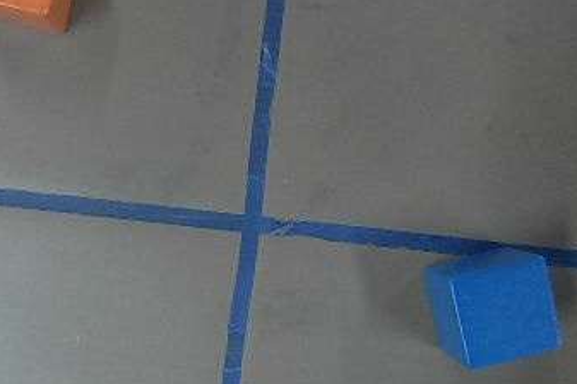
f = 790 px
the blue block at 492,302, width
2.4 inches
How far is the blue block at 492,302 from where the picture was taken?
15.6 inches
